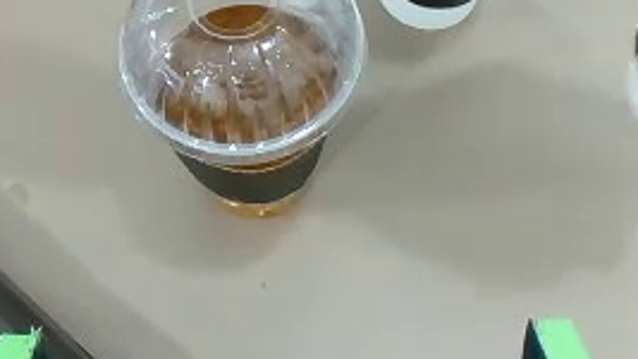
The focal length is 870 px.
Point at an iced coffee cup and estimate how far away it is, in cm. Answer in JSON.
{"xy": [242, 49], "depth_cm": 30.3}
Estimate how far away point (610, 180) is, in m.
0.448
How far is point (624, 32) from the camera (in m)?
0.485
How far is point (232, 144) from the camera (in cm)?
31.3
